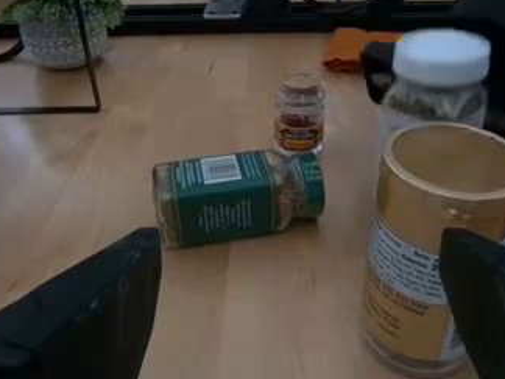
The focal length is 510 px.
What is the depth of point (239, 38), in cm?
65.1
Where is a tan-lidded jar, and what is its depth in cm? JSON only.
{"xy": [452, 170], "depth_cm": 22.5}
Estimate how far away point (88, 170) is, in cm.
40.3
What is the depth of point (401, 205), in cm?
19.7
